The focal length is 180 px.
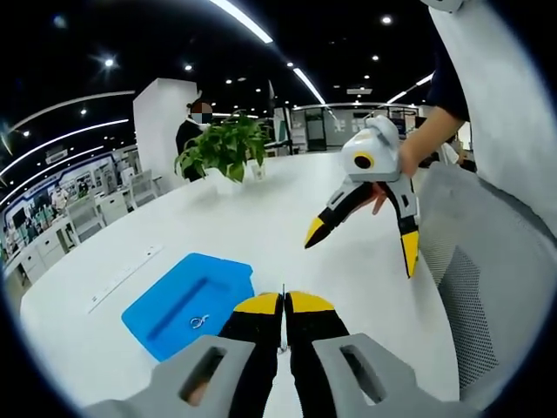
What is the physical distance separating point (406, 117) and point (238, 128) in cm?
640.8

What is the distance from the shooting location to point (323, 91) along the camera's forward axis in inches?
186.36

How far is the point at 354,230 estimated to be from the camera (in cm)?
37.1

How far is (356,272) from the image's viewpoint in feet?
0.847

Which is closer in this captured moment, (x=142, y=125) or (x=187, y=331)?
(x=187, y=331)

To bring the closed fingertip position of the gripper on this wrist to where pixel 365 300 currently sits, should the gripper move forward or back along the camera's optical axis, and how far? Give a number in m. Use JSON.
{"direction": "forward", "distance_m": 0.088}

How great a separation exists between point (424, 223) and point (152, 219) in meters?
0.870

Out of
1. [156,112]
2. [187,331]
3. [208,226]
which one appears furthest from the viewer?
[156,112]

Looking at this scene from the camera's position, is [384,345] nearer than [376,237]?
Yes

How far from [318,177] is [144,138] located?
3.434m

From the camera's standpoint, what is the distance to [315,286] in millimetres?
247

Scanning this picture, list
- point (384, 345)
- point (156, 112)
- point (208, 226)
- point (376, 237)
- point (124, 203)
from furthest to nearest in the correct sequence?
point (156, 112)
point (124, 203)
point (208, 226)
point (376, 237)
point (384, 345)

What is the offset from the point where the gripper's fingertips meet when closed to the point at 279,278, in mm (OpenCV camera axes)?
(-7, 49, 157)

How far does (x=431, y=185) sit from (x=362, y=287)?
0.289m

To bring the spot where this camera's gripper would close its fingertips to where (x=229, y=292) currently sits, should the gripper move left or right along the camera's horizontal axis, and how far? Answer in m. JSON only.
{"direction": "left", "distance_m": 0.083}

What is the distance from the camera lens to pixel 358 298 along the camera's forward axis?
210mm

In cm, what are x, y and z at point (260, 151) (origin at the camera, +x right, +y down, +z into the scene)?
(-8.4, -22.6, 69.6)

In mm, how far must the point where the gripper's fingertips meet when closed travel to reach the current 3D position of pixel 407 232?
153

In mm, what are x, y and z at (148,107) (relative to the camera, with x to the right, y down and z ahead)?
(-2430, -1852, 2288)

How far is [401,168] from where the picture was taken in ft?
0.728

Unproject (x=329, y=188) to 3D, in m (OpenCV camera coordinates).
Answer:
(0.174, -0.077, 0.659)

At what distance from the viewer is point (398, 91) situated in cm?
415.4

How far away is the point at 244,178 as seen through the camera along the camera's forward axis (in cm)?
100.3

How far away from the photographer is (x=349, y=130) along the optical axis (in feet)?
16.997

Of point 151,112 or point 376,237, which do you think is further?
point 151,112

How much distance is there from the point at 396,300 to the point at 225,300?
0.216 metres

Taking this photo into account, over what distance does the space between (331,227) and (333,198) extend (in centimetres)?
4.6
